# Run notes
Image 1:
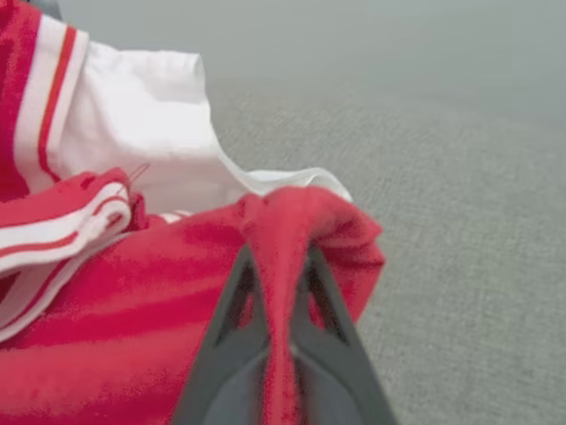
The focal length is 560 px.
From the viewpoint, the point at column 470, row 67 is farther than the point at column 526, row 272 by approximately 40.8 centimeters.
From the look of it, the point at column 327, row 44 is 68.4 centimeters from the camera.
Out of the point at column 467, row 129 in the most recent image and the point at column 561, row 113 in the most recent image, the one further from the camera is the point at column 561, row 113 in the most recent image.
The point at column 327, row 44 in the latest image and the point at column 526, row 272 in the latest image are 51.5 centimeters apart.
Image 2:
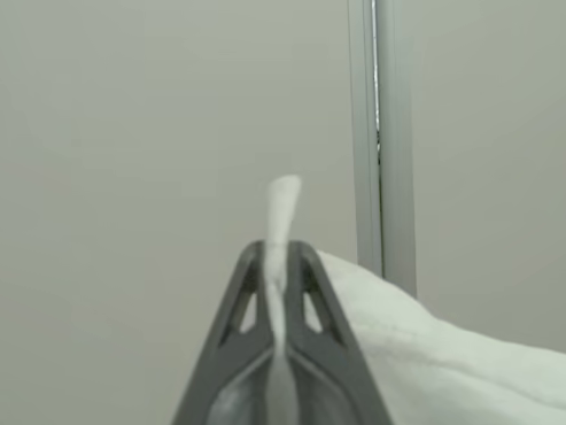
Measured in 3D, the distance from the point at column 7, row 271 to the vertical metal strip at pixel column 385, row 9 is 51.9 centimeters.
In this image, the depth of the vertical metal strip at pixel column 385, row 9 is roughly 66.0 centimeters.
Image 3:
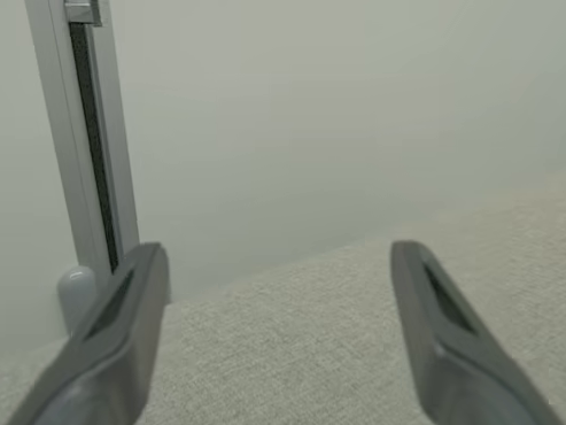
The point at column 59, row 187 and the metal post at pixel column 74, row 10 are 16.4 centimeters apart.
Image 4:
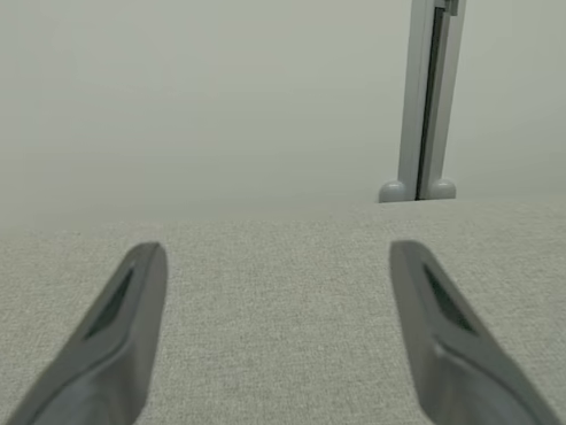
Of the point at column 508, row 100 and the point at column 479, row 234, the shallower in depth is the point at column 479, row 234.
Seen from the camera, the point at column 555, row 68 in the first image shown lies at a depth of 59.8 centimeters.
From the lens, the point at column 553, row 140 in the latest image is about 80.2 centimeters away.
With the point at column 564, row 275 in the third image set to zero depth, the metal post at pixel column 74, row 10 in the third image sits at 20.0 centimeters.
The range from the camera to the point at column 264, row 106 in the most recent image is 76.3 centimeters.
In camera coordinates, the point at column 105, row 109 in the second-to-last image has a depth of 53.8 centimeters.
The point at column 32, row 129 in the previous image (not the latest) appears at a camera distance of 51.3 centimeters.
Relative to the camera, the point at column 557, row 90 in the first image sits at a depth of 60.9 centimeters.
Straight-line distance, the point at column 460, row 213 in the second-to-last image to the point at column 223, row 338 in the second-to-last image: 21.2 centimeters.
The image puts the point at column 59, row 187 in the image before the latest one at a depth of 54.5 centimeters.
